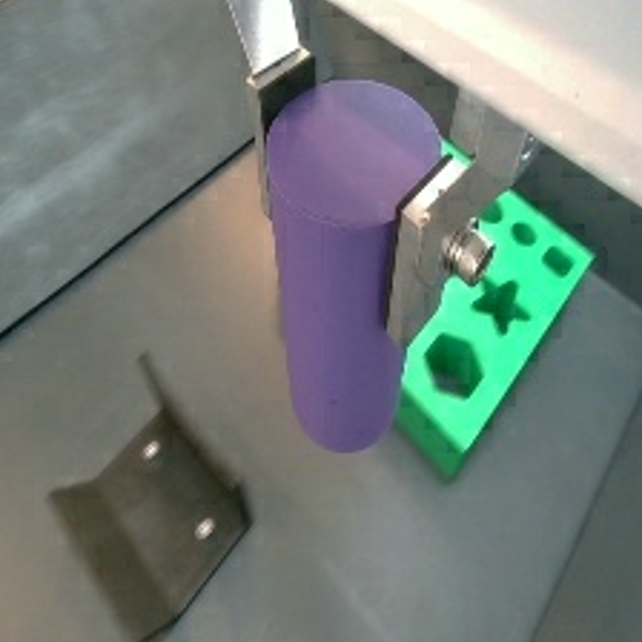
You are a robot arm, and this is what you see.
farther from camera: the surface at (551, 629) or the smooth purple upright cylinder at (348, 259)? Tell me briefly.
the surface at (551, 629)
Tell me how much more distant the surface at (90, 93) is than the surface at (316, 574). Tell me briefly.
Around 13.7 cm, I think.
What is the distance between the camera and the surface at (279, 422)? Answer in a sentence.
I'd estimate 41.9 cm.
